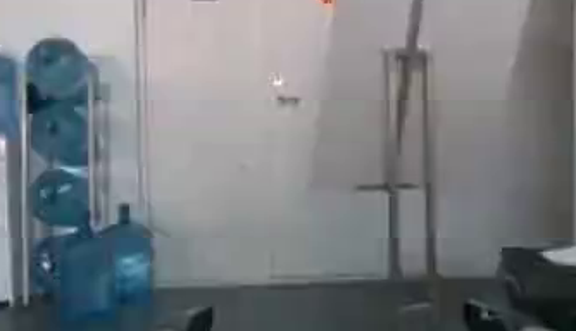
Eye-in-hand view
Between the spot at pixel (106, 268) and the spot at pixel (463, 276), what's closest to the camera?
The spot at pixel (106, 268).

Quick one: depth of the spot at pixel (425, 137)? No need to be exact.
1.6 metres.

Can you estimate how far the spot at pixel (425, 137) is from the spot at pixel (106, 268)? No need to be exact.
1.8 metres.

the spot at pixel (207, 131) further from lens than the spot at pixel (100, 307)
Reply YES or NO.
YES.

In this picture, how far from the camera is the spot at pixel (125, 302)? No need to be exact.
3.0 metres.

